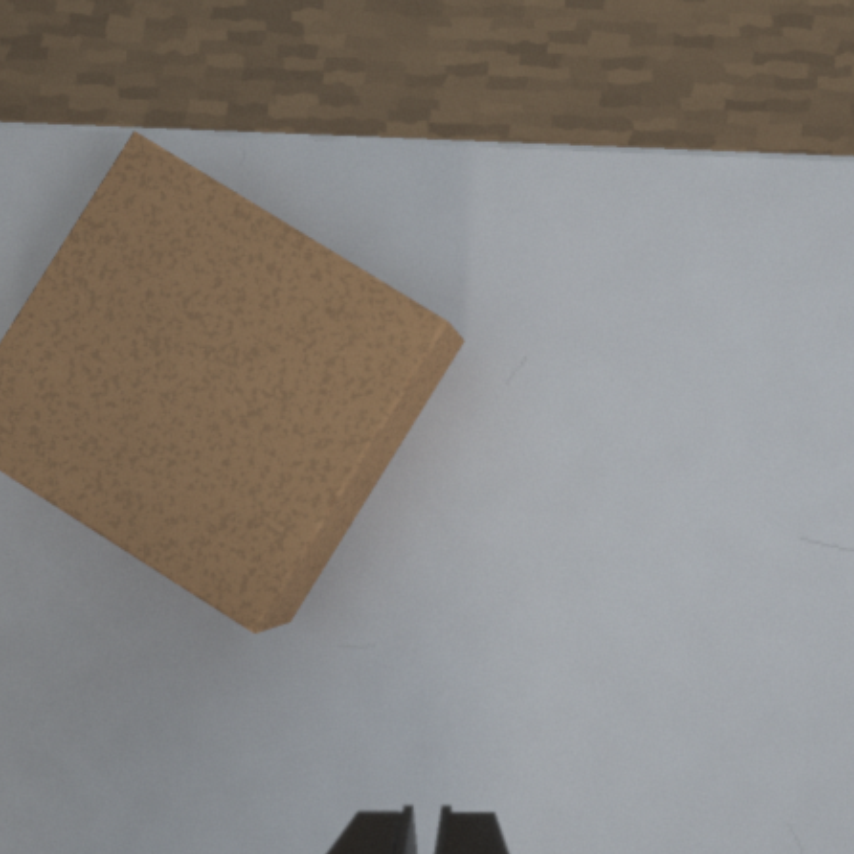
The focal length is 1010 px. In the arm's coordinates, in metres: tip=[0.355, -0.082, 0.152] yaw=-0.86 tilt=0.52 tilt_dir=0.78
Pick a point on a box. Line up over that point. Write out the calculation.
Box: at (205, 385)
Spot straight below the gripper: (499, 725)
Offset right in the picture ≈ -0.055 m
Offset up in the picture ≈ 0.069 m
Picture right, in the arm's axes = (cos(yaw), sin(yaw)) = (cos(-0.86), sin(-0.86)) = (0.652, -0.758)
Picture up, in the arm's axes = (-sin(yaw), cos(yaw)) = (0.758, 0.652)
Move = offset right · picture right + offset up · picture up = -0.055 · (0.652, -0.758) + 0.069 · (0.758, 0.652) = (0.016, 0.087) m
Goal = tip + move = (0.355, -0.082) + (0.016, 0.087) = (0.371, 0.005) m
Distance to move = √(0.016² + 0.087²) = 0.088 m
Already lined up (within 0.02 m)? 0.088 ≥ 0.02, so no
